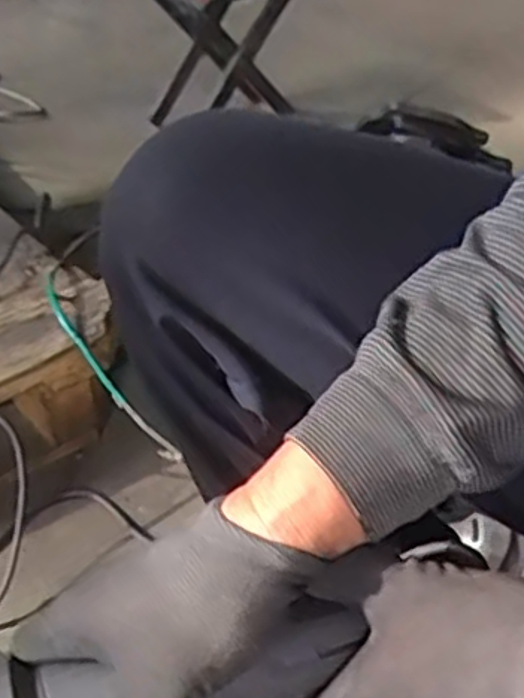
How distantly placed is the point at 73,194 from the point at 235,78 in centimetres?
29.6

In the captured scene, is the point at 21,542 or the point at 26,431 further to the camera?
the point at 26,431

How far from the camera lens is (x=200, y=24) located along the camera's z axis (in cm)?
130.1

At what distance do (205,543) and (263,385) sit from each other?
0.103 meters

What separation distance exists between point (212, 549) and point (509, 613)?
0.121 metres

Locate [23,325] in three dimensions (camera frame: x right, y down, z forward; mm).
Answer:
(-247, -22, 926)

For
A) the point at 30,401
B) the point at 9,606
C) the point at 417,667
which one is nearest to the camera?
the point at 417,667

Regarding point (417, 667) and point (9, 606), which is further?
point (9, 606)

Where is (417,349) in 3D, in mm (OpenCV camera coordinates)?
(64, 1, 378)

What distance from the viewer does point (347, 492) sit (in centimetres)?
36.0

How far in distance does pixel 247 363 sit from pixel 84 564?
19.50 inches

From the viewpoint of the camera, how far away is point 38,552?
847 millimetres

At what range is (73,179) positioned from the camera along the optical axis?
139.5cm

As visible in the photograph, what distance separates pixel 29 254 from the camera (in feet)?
3.337

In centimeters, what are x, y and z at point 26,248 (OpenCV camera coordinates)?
(-26.5, -11.0, 102.2)

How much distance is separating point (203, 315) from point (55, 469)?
0.568m

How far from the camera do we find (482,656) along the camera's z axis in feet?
1.109

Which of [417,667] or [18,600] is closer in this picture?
[417,667]

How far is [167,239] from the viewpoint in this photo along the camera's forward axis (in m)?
0.439

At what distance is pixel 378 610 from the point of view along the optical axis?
371mm

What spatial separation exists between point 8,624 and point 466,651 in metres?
0.554

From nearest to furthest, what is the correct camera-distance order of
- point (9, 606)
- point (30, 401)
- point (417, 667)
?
point (417, 667) → point (9, 606) → point (30, 401)

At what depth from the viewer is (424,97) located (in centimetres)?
160.8
